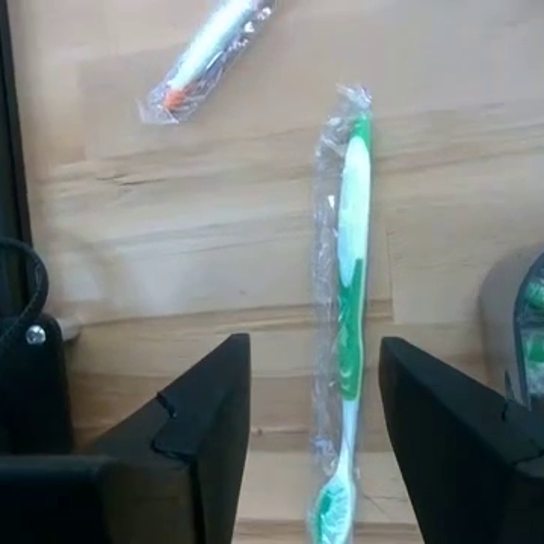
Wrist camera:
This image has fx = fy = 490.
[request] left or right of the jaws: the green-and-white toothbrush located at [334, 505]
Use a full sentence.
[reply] For alignment with the green-and-white toothbrush located at [334, 505], the direction of travel is right.
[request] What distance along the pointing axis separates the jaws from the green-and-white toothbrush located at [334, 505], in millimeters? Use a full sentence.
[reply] To be level with the green-and-white toothbrush located at [334, 505], the gripper must still advance 74 millimeters.
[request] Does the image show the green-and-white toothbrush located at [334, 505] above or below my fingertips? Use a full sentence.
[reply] The green-and-white toothbrush located at [334, 505] appears below the fingertips in the image.
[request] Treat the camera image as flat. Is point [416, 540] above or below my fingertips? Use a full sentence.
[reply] In the camera image, point [416, 540] is below the fingertips.
